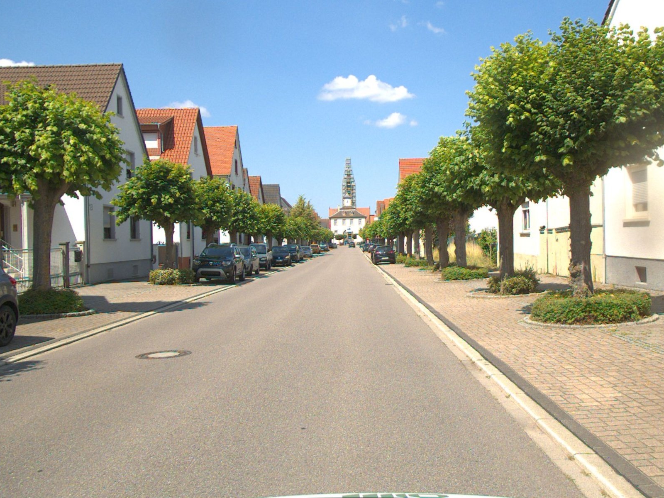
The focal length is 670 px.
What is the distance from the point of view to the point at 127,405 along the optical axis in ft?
21.5

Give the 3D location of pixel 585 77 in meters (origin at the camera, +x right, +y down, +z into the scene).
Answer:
(3.94, -2.54, 10.26)

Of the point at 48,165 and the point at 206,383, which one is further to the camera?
the point at 48,165

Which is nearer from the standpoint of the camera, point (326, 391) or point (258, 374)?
point (326, 391)

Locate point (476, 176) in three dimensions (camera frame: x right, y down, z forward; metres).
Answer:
(3.78, -1.82, 17.36)

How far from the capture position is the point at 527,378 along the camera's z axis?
7432 millimetres

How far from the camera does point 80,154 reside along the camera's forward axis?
49.8 ft

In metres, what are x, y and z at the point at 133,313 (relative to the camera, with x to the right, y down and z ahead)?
(-4.73, 1.48, 16.24)

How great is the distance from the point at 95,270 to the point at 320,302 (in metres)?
14.1

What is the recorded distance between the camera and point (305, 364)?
833 centimetres

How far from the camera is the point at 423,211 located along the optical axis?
30.2 m

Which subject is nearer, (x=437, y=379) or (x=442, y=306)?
(x=437, y=379)

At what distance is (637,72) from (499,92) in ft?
7.24

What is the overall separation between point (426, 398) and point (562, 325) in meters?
5.33

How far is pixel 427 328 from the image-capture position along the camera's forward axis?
40.0ft

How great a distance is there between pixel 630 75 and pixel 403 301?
914cm

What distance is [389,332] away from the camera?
11.6m

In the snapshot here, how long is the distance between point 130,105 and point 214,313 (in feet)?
65.6

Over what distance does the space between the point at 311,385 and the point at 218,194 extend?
26632 mm

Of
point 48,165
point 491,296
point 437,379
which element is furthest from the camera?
point 491,296

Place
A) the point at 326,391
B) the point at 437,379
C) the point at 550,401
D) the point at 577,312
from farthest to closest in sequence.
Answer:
the point at 577,312
the point at 437,379
the point at 326,391
the point at 550,401

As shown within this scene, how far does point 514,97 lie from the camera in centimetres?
1150

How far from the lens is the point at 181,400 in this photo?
660 cm
